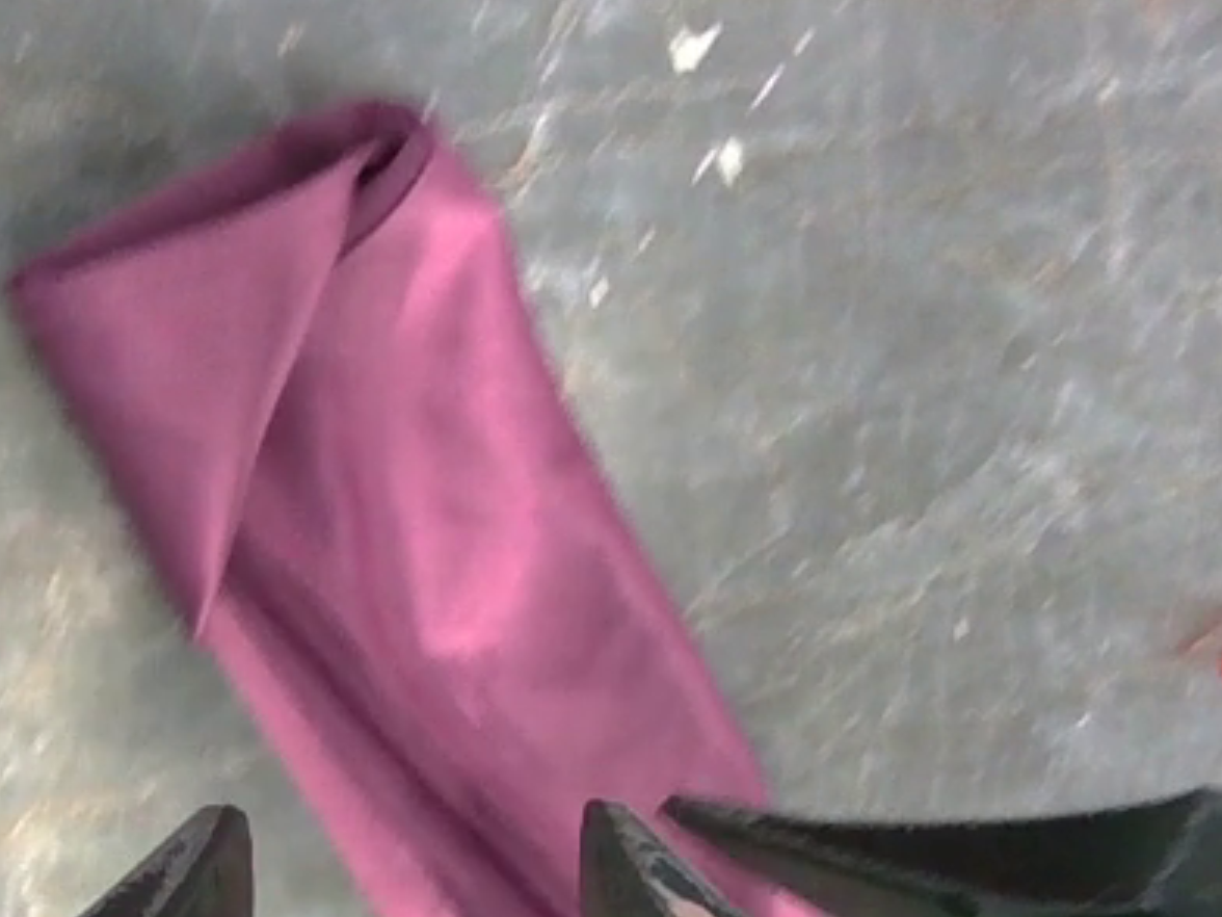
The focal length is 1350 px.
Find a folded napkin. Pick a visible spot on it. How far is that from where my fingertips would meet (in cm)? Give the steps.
Where the fingertips would meet: pixel (409, 831), depth: about 14.9 cm
Folded napkin: pixel (394, 503), depth: about 25.4 cm
Ahead = object depth - fingertip depth = 25.4 - 14.9 = 10.5 cm
Right of the fingertips: about -0.4 cm
Down from the fingertips: about -4.8 cm
Total distance = sqrt(ahead^2 + right^2 + down^2) = sqrt(10.5^2 + (-0.4)^2 + (-4.8)^2) = 11.6 cm
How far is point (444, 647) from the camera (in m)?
0.27
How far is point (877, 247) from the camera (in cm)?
31.7
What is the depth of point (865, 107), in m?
0.30
